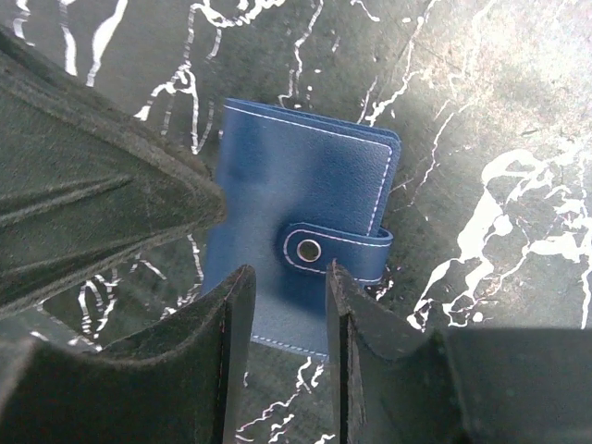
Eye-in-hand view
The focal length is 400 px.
How far away does the card holder at (x=304, y=184) sit from the point where this was shot?
A: 410 mm
B: 163 mm
C: 259 mm
B: 163 mm
How far away does the spot at (x=165, y=228) sit from the point where this was shot?
A: 235 mm
B: 129 mm
B: 129 mm
How far away does the spot at (x=326, y=277) sit from the point where this was shot?
A: 164 mm
B: 338 mm
A: 164 mm
How far away does the spot at (x=345, y=413) sit from the point where this was shot?
A: 92 mm
B: 22 mm
C: 45 mm
A: 92 mm
How far away does the spot at (x=296, y=28) sit from the point where this was shot?
A: 50 mm
B: 168 mm
C: 308 mm
D: 92 mm
B: 168 mm
How far away does the spot at (x=104, y=209) sit from the point where this was shot?
A: 116 mm
B: 63 mm
C: 34 mm
A: 116 mm
what's the gap in depth from the spot at (x=94, y=199) to the spot at (x=465, y=214)
A: 54 mm
B: 26 mm
C: 222 mm
D: 109 mm
A: 54 mm
